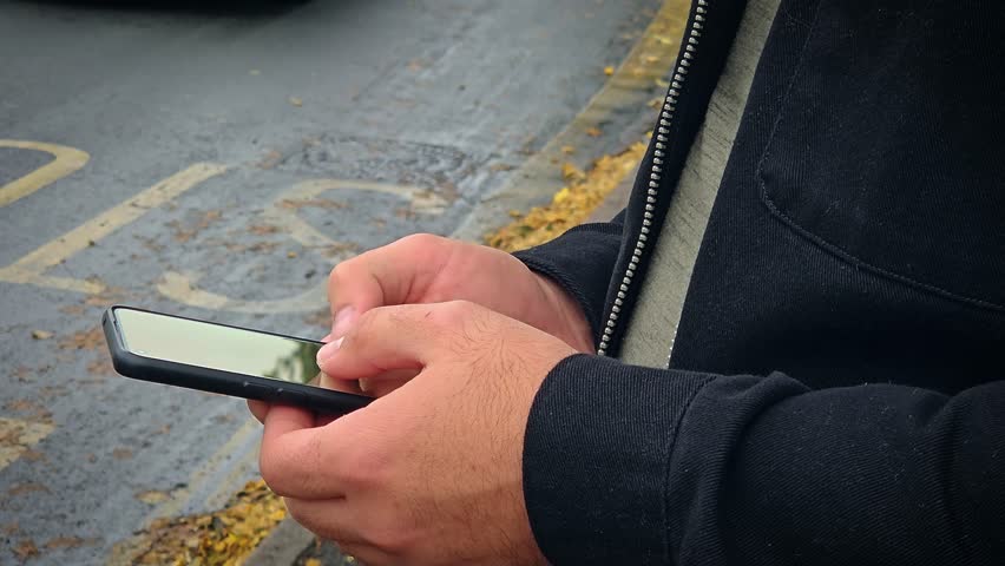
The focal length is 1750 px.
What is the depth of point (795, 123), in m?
0.752
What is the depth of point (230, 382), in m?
0.784
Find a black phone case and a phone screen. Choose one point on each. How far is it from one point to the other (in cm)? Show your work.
Black phone case: pixel (219, 376), depth: about 78.7 cm
Phone screen: pixel (218, 347), depth: about 82.3 cm
Offset in the image plane: about 1.4 cm
Depth offset = 82.3 - 78.7 = 3.6 cm
Distance = sqrt(offset in the image plane^2 + depth offset^2) = sqrt(1.4^2 + 3.6^2) = 3.9 cm
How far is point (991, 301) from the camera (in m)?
0.698
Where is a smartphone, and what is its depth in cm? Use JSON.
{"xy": [219, 360], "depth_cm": 80.7}
